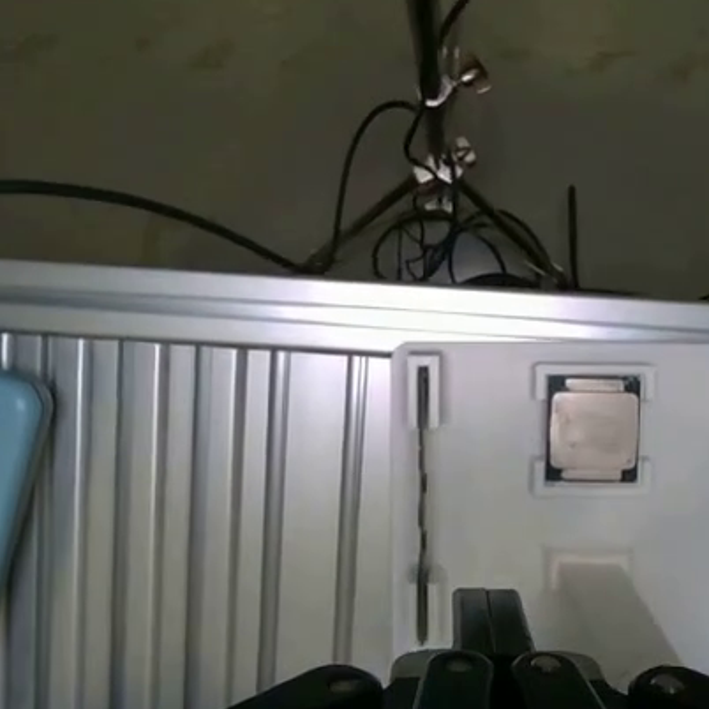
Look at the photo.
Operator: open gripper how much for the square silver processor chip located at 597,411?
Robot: Roughly 4.3 cm.
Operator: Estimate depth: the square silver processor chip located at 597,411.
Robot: Estimated at 33.3 cm.
